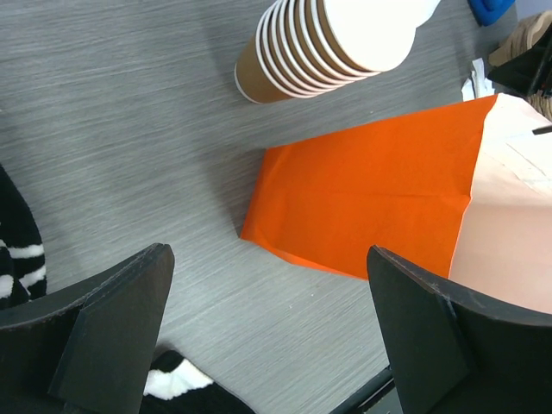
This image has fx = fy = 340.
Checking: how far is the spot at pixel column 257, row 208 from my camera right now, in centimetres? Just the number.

35.9

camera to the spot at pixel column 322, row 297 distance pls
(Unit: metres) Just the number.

0.454

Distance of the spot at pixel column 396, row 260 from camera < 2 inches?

No.

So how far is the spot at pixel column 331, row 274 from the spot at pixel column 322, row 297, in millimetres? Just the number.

33

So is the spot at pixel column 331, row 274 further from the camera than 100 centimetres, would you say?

No.

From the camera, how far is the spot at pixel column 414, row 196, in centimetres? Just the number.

19.3

